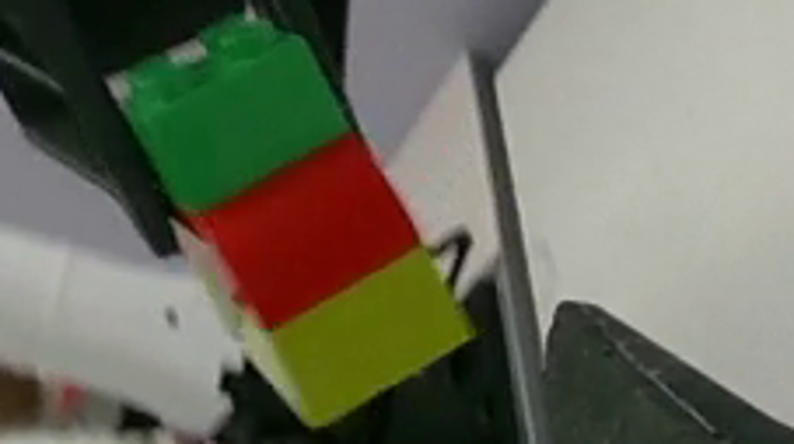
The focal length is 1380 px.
**Question:** Seen from the camera, does reaching the green brick at <222, 117> from its left put the hand between the lime brick at <393, 319> and the green brick at <222, 117>?
**Answer:** No.

**Question:** If the lime brick at <393, 319> were pushed straight toward the green brick at <222, 117>, which way would it move from the camera's view, right or left?
**Answer:** Left.

**Question:** If this photo were turned upside down, which would then appear higher in it: the lime brick at <393, 319> or the green brick at <222, 117>?
**Answer:** The lime brick.

